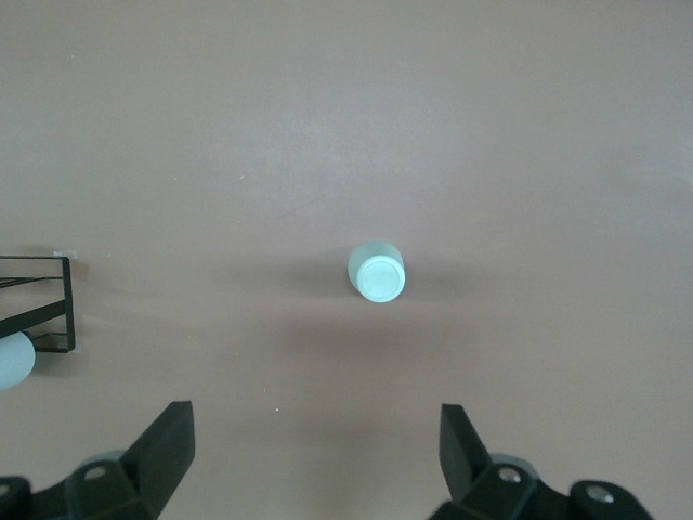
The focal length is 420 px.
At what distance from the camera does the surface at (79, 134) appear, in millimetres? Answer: 539
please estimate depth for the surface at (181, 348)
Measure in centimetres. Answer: 58.1
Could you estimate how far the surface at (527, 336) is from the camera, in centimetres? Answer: 58.8
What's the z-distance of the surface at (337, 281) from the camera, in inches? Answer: 22.5
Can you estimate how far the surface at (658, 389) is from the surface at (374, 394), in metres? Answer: 0.415
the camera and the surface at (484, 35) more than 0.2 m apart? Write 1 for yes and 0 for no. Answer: 1
